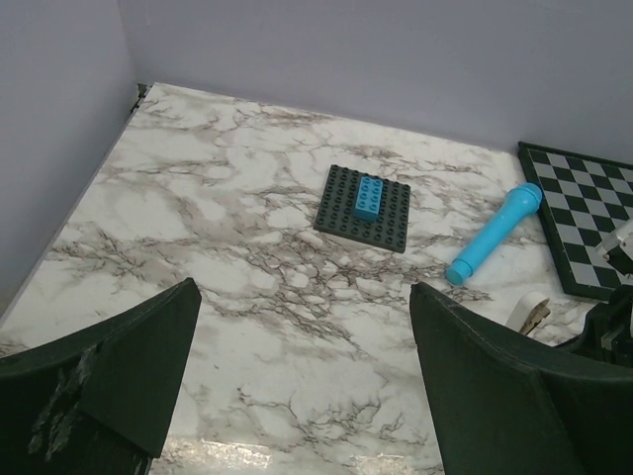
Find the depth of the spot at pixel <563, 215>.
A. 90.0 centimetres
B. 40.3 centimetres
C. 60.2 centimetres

C. 60.2 centimetres

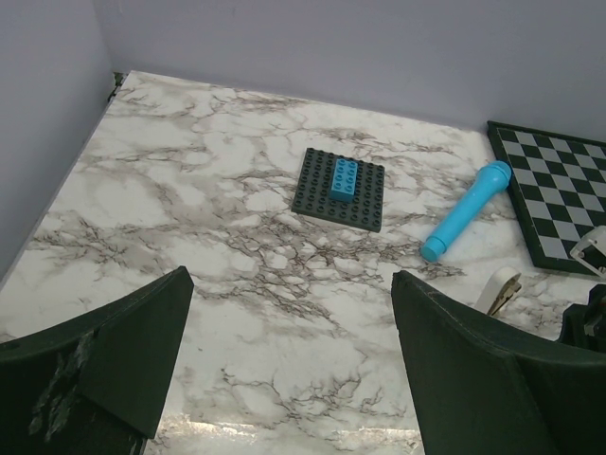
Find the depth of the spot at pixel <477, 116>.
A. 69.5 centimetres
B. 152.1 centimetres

A. 69.5 centimetres

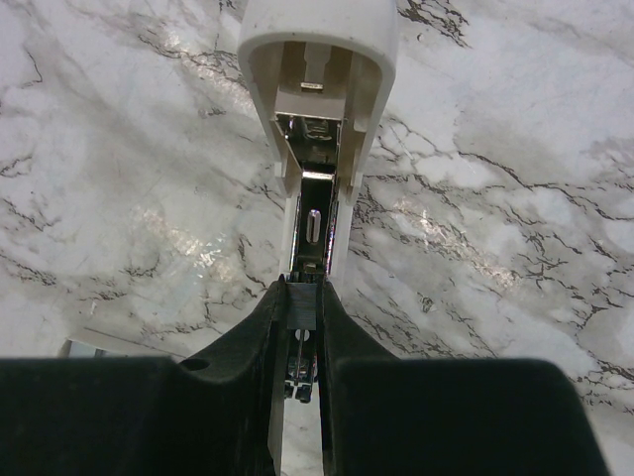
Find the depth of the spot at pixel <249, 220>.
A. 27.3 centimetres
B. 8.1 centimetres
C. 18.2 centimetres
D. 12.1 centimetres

C. 18.2 centimetres

